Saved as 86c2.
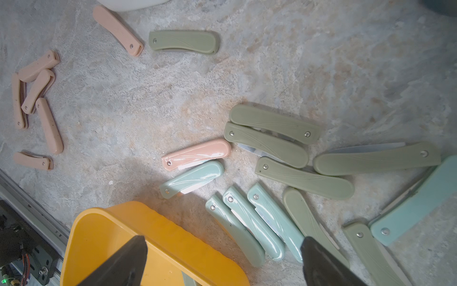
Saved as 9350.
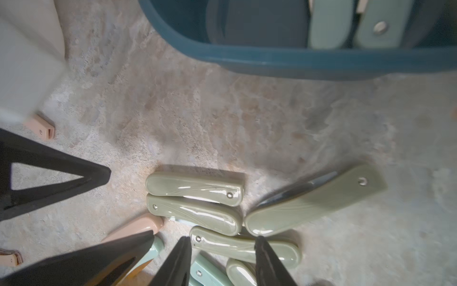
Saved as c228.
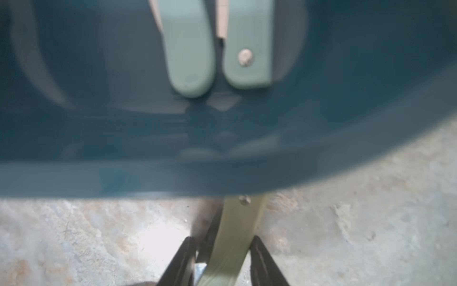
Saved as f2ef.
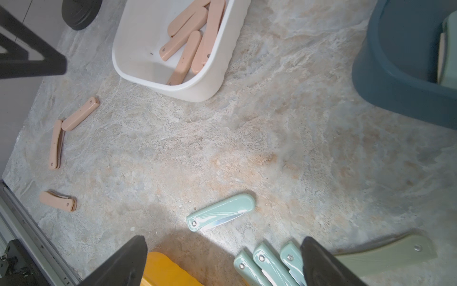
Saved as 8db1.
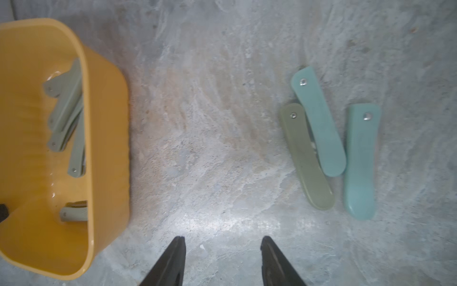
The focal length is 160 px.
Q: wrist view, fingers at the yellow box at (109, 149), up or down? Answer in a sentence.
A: To point right at the yellow box at (109, 149), the image-frame shift for the gripper is up.
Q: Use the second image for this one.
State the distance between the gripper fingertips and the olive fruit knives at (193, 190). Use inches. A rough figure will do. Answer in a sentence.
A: The gap from the gripper tips to the olive fruit knives at (193, 190) is around 3 inches.
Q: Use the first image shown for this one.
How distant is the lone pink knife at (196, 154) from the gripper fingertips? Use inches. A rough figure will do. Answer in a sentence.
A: The gap between the jaw tips and the lone pink knife at (196, 154) is about 5 inches.
